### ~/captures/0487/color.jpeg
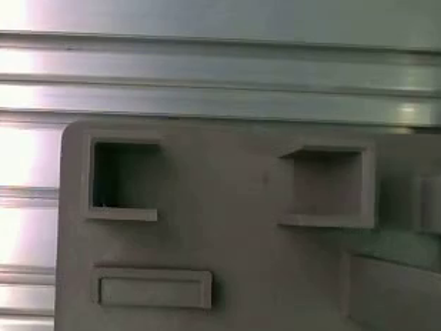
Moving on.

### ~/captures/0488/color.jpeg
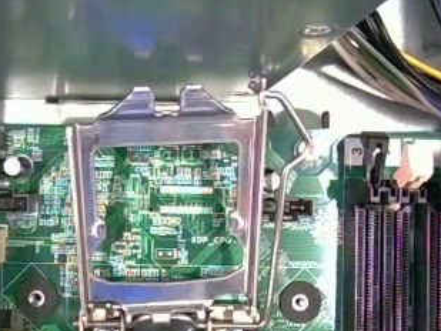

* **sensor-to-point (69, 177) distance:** 0.157 meters
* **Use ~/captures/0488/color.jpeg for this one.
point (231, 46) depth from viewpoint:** 0.108 meters
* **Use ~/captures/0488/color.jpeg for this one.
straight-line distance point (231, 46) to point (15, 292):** 0.095 meters
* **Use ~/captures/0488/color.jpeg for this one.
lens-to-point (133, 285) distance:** 0.153 meters
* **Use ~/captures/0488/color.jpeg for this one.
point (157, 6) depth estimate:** 0.084 meters
